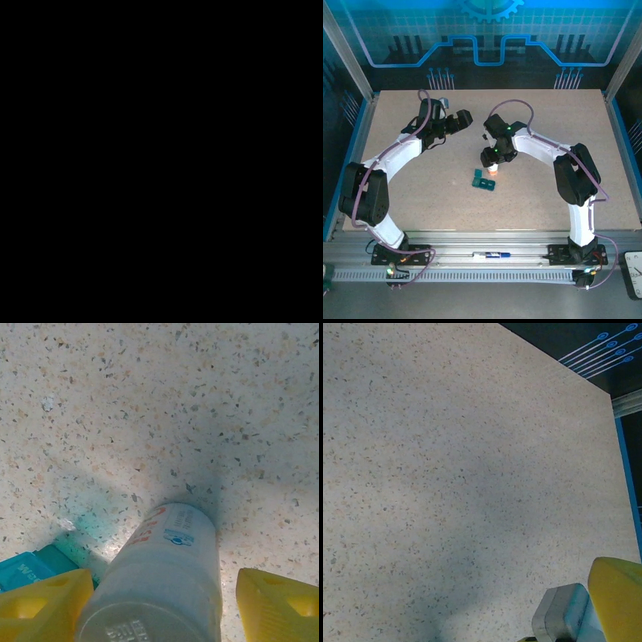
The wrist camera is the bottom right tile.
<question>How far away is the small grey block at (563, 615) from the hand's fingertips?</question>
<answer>About 10.4 cm straight-line.</answer>
